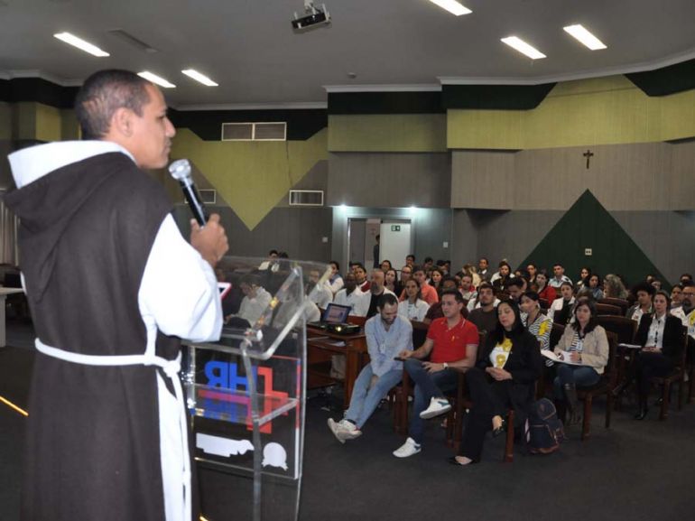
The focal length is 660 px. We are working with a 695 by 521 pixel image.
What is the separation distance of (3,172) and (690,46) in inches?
533

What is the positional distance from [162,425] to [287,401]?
2.31ft

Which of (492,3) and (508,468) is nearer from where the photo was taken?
(508,468)

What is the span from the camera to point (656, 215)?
12406 mm

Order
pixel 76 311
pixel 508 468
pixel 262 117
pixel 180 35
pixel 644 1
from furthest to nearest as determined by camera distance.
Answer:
pixel 262 117 → pixel 180 35 → pixel 644 1 → pixel 508 468 → pixel 76 311

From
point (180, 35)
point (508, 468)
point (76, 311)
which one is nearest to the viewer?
point (76, 311)

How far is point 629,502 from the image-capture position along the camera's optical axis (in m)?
4.26

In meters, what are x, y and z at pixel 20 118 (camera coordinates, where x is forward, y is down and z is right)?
(14.23, -3.06, -7.06)

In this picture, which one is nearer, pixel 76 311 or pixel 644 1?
pixel 76 311

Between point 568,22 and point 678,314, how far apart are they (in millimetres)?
4794

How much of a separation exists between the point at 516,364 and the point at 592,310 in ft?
3.72

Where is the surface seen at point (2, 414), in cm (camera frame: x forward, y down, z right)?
(582, 136, -304)

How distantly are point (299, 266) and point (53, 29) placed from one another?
35.7ft

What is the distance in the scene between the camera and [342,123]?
49.0ft

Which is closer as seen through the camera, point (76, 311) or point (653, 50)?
point (76, 311)

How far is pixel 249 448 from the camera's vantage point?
2.47 meters

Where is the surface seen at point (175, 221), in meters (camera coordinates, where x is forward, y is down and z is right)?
(1.39, -0.08, -0.36)

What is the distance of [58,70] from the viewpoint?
14.0 meters

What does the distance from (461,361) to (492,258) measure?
8.99 metres

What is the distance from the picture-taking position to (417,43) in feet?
36.6

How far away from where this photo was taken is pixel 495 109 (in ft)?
44.6

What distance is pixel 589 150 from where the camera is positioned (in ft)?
42.7

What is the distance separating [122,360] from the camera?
1.40 m
